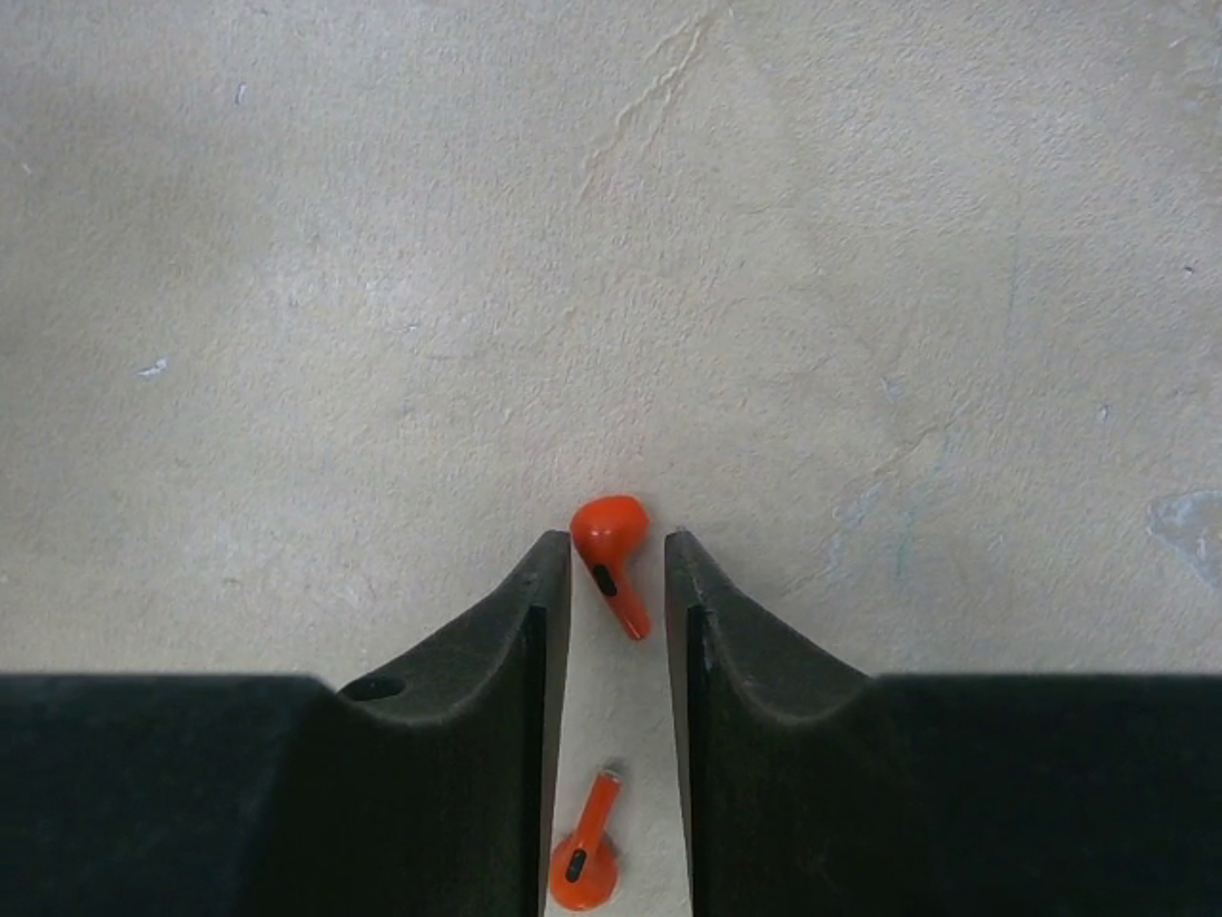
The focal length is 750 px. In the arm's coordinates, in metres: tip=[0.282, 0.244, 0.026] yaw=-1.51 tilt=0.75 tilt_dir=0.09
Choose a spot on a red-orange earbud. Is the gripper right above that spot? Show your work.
Red-orange earbud: pixel (608, 526)
Where the gripper would land: (618, 541)
Gap right in the image ~ -0.002 m
Gap up in the image ~ 0.004 m
Image right, in the arm's axes = (cos(yaw), sin(yaw)) = (cos(-1.51), sin(-1.51)) = (0.061, -0.998)
Image up, in the arm's axes = (-sin(yaw), cos(yaw)) = (0.998, 0.061)
Move = gap right * image right + gap up * image up = -0.002 * (0.061, -0.998) + 0.004 * (0.998, 0.061) = (0.004, 0.002) m
Goal = tip + move = (0.282, 0.244) + (0.004, 0.002) = (0.286, 0.246) m
Length of the move = sqrt(0.004**2 + 0.002**2) = 0.004 m
Lined up (within 0.02 m)? 0.004 < 0.02, so yes
